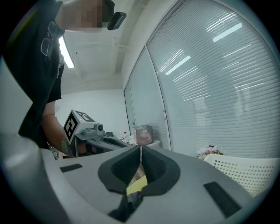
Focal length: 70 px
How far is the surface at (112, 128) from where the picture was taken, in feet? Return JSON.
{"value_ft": 7.7}
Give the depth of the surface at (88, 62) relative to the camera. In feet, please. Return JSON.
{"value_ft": 5.8}
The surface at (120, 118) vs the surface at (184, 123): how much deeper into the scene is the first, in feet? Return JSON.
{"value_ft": 6.4}
